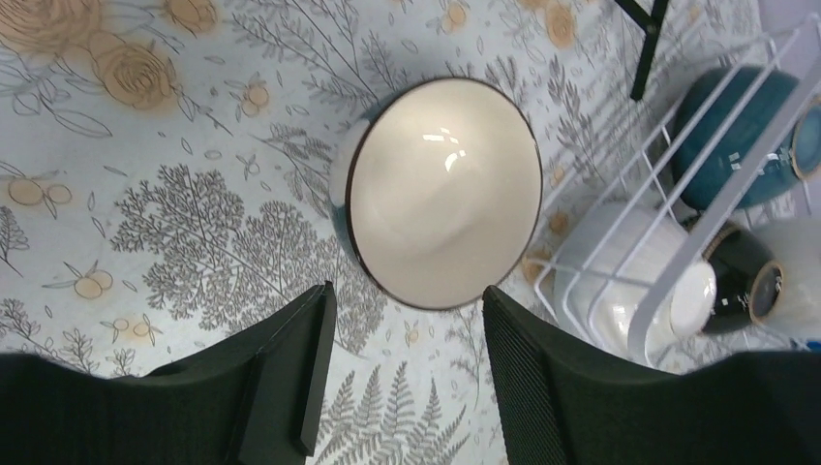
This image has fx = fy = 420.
Given the gripper's current pointing direction, how far ahead of the fingertips is the rack located at (x=714, y=217)? Round it.
~0.07 m
How far from the camera would you say the cream-lined bowl located at (x=437, y=165) is? Round it.
~0.24 m
Is the white bowl located at (x=683, y=315) to the gripper's left or to its right?
right
How far does the hand have to reach forward to get level with the white bowl located at (x=683, y=315)? Round it.
~0.05 m
left or right for the rack located at (x=714, y=217)
right
